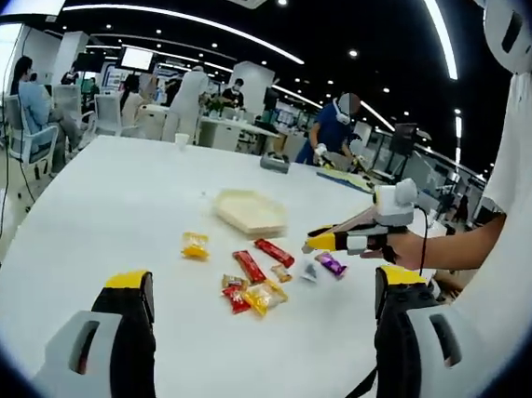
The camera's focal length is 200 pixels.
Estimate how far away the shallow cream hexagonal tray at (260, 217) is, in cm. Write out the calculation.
Actual size ≈ 20.3 cm
Edge pixels: (217, 196), (283, 229)
Apparent size = sqrt((283 - 217)^2 + (229 - 196)^2) = 74 px
Distance from the camera = focal length * actual size / apparent size = 200 * 20.3 / 74 = 54.9 cm
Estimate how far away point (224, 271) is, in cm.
32.6
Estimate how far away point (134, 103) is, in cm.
183.5
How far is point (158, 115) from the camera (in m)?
2.317
